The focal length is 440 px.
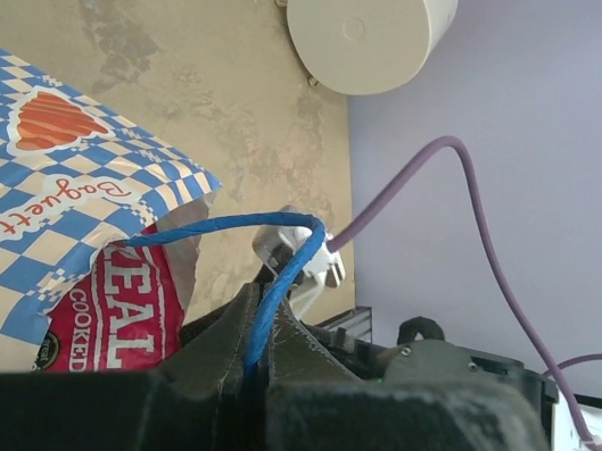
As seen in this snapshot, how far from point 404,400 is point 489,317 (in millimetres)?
902

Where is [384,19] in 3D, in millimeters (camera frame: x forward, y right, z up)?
(656, 124, 308)

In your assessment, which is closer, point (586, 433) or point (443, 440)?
point (443, 440)

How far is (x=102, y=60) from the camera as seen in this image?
48.5 cm

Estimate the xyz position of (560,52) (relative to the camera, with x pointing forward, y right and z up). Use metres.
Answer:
(0.756, 0.443, 0.296)

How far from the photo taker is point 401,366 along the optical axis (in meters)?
0.234

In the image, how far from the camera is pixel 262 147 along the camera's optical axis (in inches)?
27.99

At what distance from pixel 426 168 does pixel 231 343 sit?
2.834 feet

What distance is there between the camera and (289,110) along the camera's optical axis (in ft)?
2.535

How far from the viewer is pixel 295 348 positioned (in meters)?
0.088

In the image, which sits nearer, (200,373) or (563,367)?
(200,373)

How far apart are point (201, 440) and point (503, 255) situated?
86.9cm

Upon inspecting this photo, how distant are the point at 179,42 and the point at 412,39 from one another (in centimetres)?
34.0

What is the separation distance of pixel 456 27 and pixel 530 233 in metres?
0.414

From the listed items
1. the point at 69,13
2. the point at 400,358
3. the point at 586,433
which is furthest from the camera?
the point at 69,13

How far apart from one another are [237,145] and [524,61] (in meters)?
0.538

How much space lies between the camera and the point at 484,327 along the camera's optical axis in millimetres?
857

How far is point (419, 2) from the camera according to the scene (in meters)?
0.618

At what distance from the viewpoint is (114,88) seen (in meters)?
0.497

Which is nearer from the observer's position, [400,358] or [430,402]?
[430,402]

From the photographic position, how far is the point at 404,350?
0.786ft

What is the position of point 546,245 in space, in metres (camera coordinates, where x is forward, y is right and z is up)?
(0.785, 0.430, -0.036)

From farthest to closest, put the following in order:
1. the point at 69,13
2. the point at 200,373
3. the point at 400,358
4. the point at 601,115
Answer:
1. the point at 601,115
2. the point at 69,13
3. the point at 400,358
4. the point at 200,373
